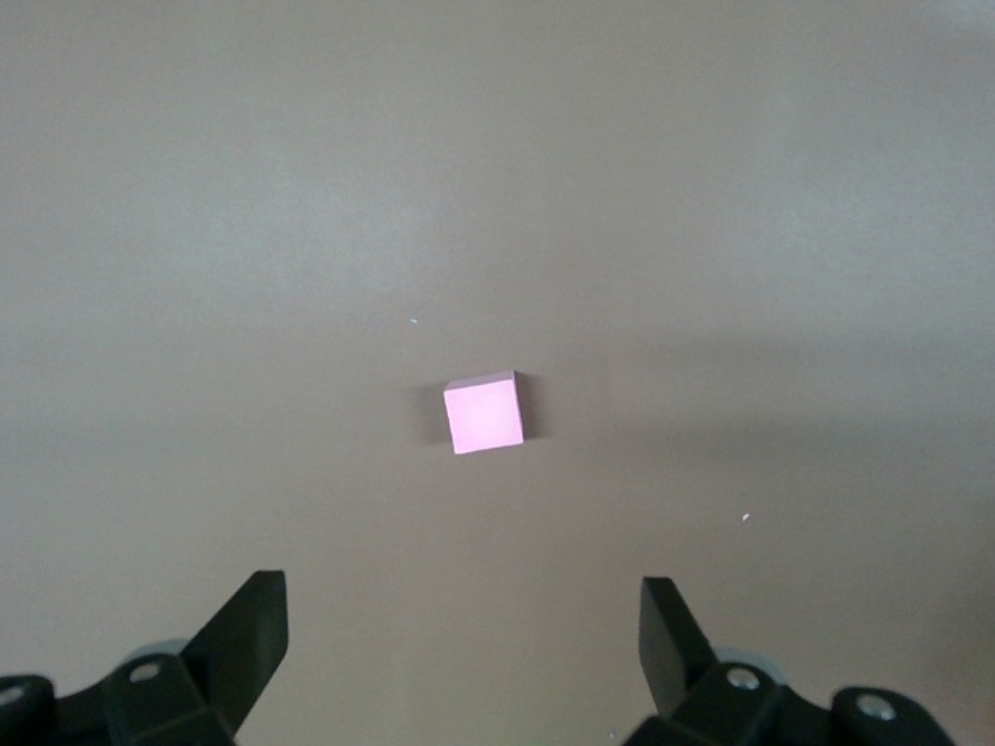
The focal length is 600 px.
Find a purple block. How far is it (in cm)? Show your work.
Position in the image: (482, 404)
Edge pixels: (447, 418), (518, 406)
Size in the image = √((518 - 447)² + (418 - 406)²) = 72 px
Physical size ≈ 6.5 cm
Depth = focal length · physical size / size in the image = 600 · 6.5 / 72 = 54.2 cm
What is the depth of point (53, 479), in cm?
62.9
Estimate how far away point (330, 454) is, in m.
0.616
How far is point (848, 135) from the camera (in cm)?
55.2
